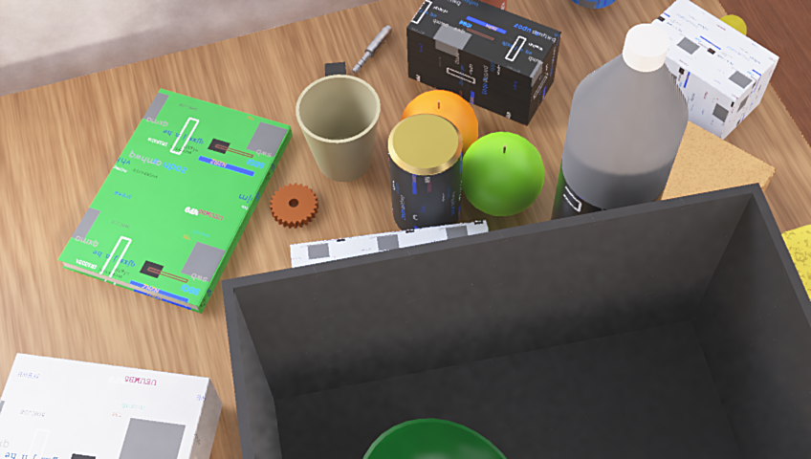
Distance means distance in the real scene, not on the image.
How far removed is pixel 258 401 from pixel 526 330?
0.251 m

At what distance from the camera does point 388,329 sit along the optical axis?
2.800 ft

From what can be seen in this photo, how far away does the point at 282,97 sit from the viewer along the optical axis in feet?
3.631

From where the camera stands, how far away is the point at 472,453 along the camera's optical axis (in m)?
0.837

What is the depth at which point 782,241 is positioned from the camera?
2.470ft

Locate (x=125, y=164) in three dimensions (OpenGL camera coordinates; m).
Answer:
(-0.279, 0.064, -1.048)

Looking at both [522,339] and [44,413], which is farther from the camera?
[522,339]

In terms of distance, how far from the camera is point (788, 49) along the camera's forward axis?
203.4 centimetres

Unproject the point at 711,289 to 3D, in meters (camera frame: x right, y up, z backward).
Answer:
(0.260, -0.051, -0.896)

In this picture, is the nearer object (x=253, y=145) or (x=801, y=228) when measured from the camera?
(x=801, y=228)

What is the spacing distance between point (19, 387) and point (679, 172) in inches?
24.59

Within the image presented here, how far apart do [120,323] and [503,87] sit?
434 mm

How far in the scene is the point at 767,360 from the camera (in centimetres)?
80.2

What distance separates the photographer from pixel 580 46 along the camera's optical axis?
1.131m

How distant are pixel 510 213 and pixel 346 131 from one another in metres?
0.194

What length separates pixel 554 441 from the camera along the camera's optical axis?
0.907 m

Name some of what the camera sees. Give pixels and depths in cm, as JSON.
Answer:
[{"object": "cup", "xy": [339, 120], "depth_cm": 105.5}]

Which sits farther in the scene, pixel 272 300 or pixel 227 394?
pixel 227 394
